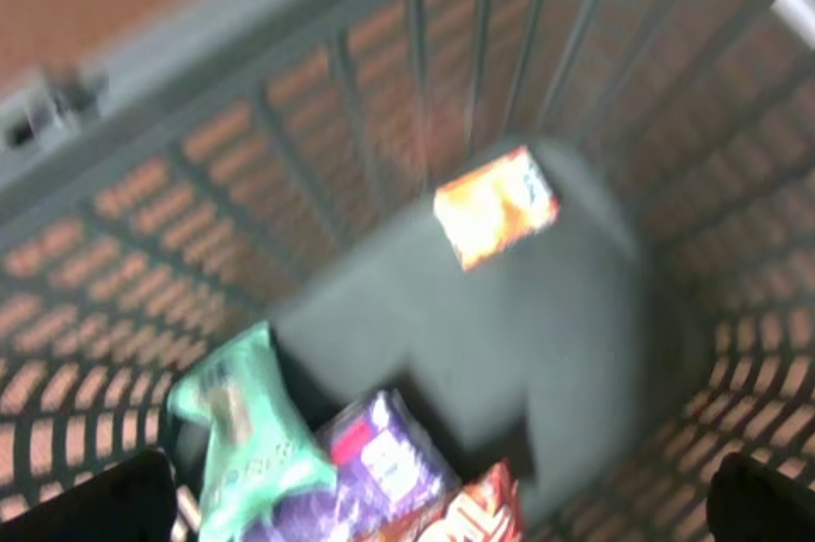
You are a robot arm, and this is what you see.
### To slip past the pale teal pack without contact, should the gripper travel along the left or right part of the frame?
right

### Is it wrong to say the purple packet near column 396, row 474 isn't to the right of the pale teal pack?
yes

